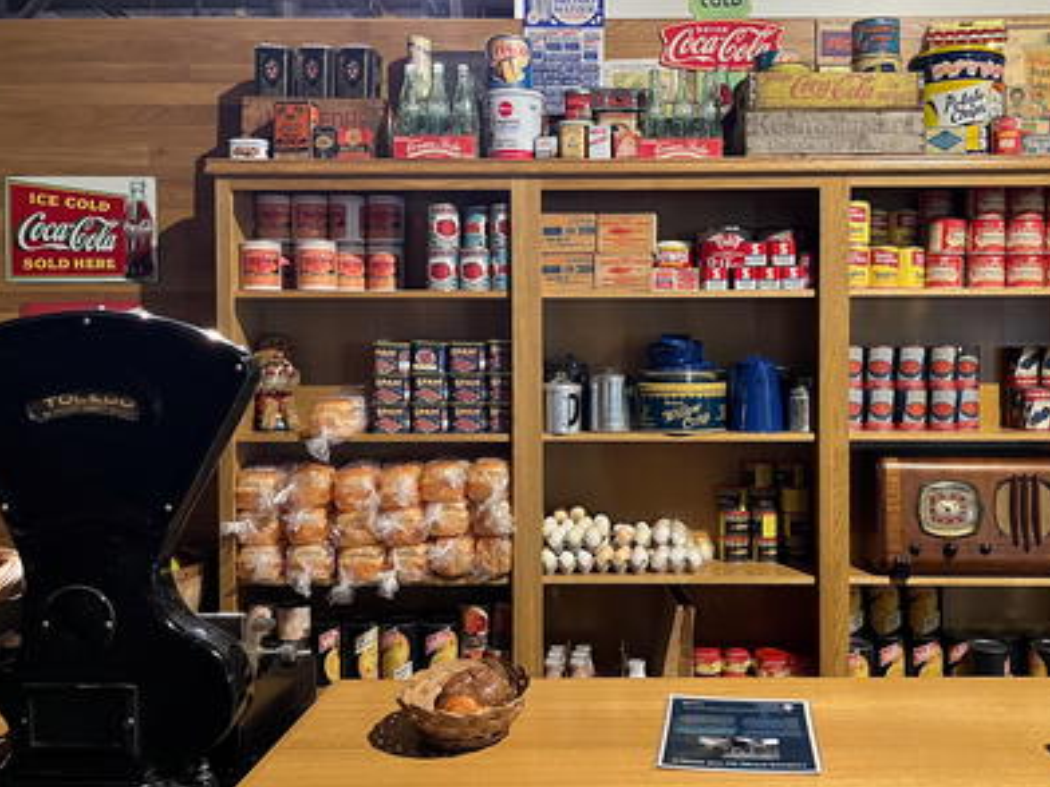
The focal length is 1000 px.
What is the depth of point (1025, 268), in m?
2.766
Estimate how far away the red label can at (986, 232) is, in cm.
276.6
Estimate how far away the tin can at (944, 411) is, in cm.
282.0
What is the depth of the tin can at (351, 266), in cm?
278.9
